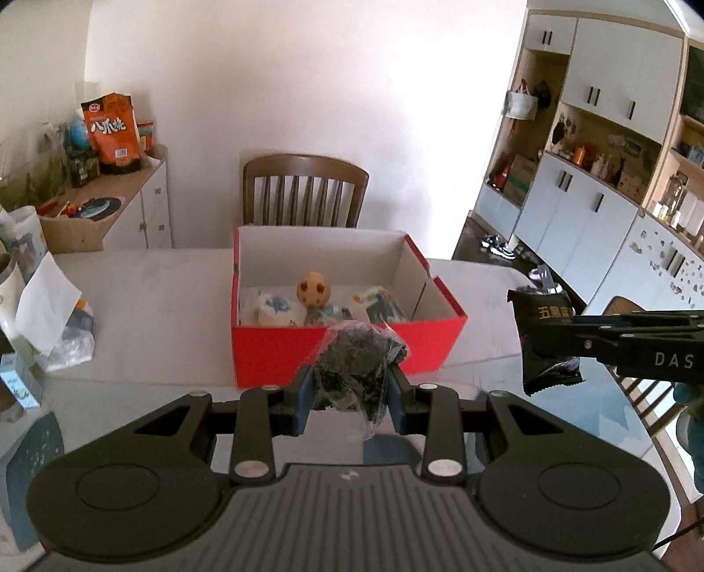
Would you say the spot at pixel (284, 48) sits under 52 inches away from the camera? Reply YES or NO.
YES

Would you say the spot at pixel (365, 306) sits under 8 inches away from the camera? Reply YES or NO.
NO

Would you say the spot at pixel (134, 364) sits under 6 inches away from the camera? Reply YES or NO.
NO

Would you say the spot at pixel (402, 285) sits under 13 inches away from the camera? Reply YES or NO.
NO

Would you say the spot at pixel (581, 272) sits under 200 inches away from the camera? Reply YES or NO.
YES

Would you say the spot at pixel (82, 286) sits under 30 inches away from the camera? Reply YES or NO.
YES

